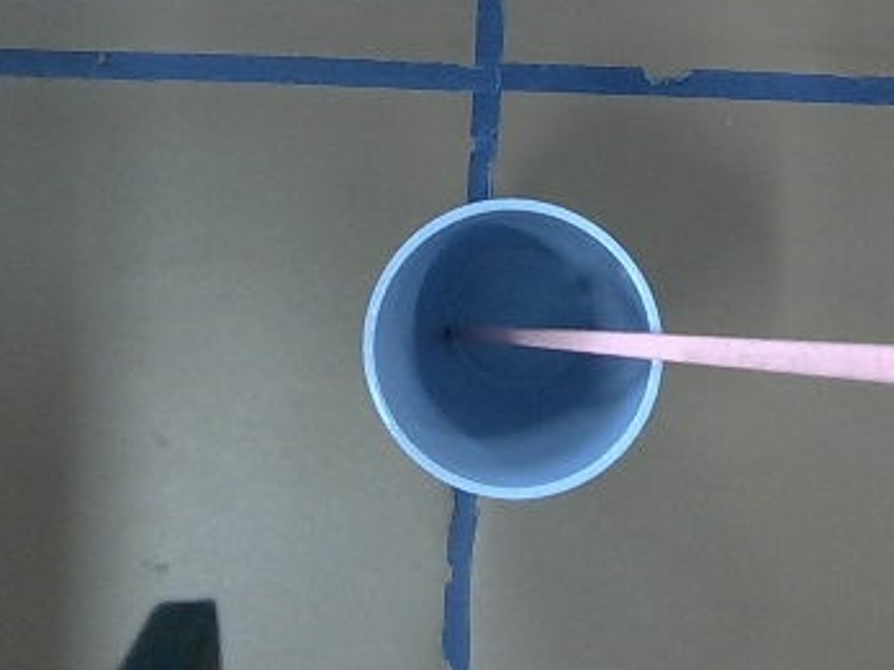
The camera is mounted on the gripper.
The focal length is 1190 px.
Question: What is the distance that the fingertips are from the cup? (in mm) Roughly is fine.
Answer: The distance from the fingertips to the cup is 228 millimetres.

